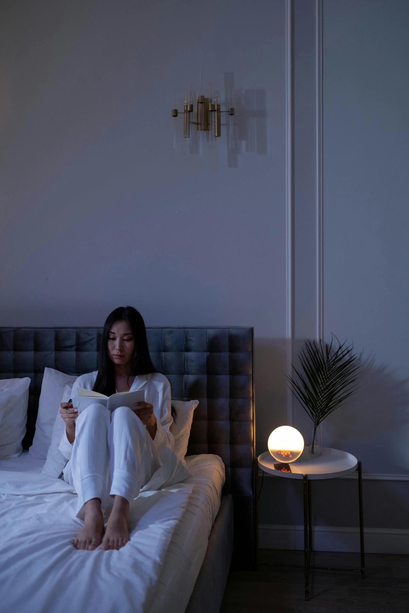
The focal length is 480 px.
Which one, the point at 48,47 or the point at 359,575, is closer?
the point at 359,575

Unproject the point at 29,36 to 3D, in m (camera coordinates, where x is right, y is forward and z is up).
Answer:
(-1.05, 2.88, 1.63)

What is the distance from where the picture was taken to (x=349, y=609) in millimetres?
2023

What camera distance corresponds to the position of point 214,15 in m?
2.73

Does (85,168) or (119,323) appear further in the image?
(85,168)

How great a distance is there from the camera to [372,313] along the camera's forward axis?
2.64 m

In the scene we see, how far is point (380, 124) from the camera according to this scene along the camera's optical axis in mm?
2637

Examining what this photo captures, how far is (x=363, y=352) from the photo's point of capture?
264cm

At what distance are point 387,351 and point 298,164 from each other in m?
1.15

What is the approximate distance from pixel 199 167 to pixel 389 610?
92.5 inches

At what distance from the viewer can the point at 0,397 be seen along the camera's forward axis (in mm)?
2434

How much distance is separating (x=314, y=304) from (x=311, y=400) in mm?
531

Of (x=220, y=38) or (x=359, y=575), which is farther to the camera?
(x=220, y=38)

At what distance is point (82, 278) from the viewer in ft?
9.34

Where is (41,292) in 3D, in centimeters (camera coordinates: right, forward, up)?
(-98, 288, 9)

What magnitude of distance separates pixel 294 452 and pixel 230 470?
14.4 inches

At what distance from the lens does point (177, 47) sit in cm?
276

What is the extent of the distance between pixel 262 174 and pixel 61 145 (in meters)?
1.22

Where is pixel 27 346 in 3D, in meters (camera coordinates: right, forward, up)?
(-0.99, 2.69, -0.22)

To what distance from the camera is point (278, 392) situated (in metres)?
2.69

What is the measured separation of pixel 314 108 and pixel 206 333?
4.58ft
